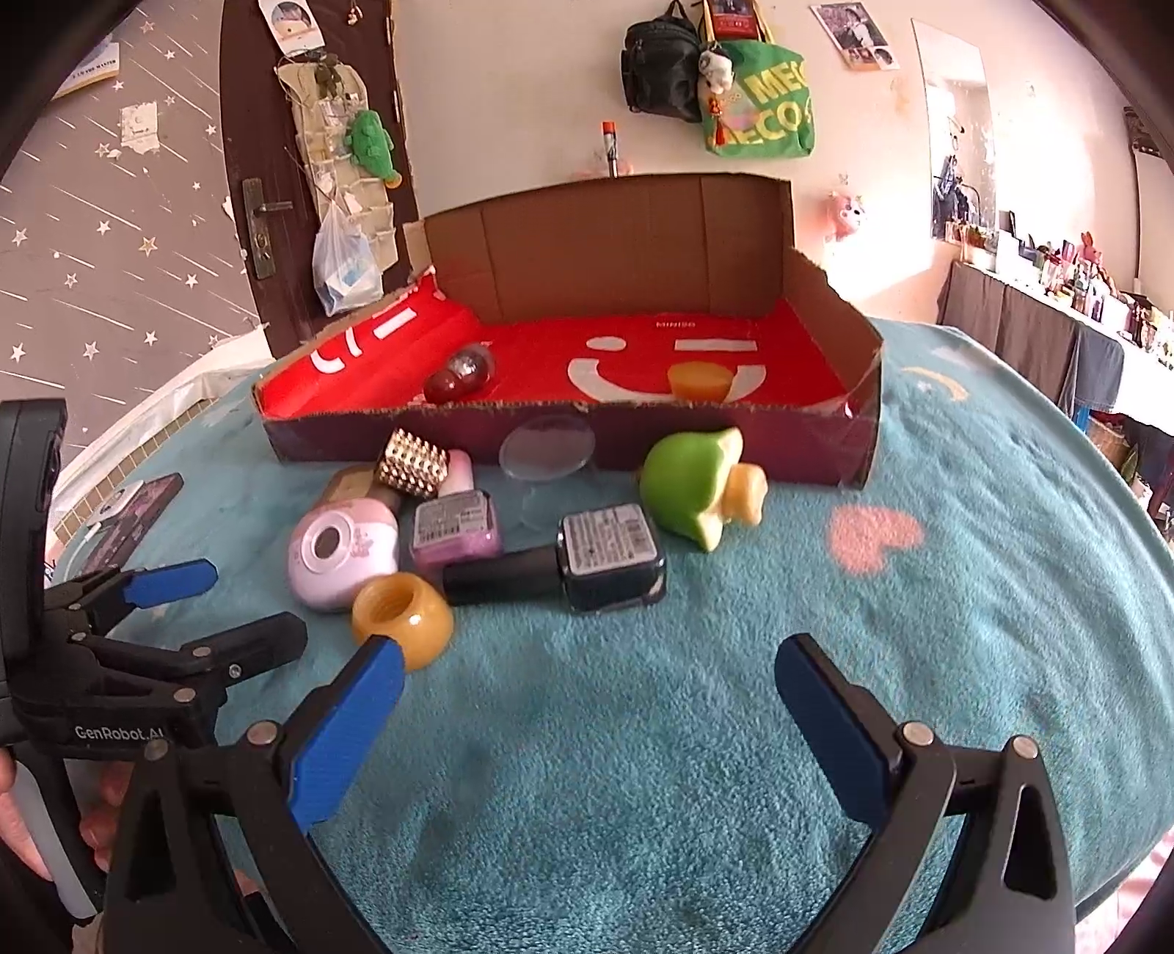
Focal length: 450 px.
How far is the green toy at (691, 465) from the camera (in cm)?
16.9
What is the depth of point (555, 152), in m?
1.077
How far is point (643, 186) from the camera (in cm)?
31.9
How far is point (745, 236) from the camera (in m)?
0.324
